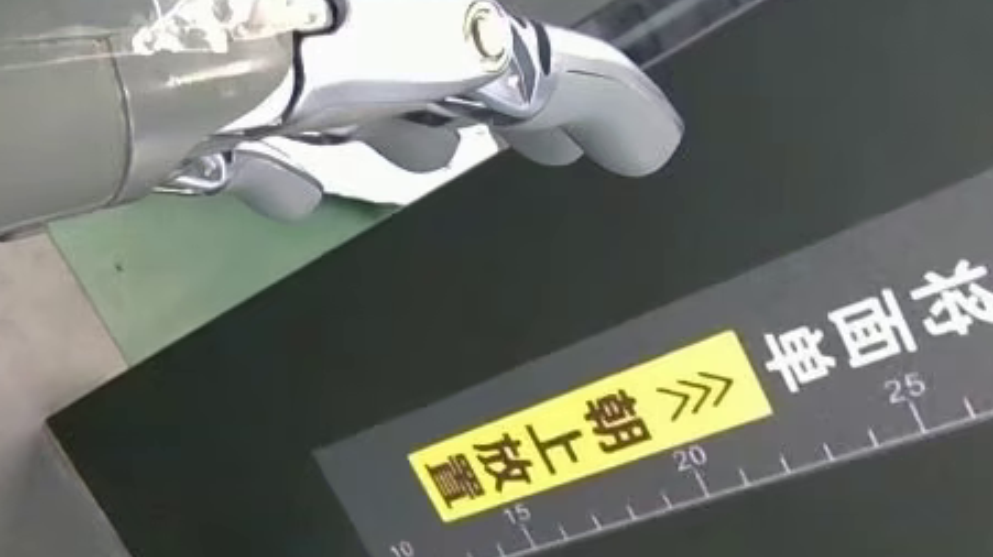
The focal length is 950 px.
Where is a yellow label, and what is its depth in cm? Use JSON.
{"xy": [679, 399], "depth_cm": 19.4}
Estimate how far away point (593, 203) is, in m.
0.188
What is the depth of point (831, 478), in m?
0.187
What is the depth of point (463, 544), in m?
0.231
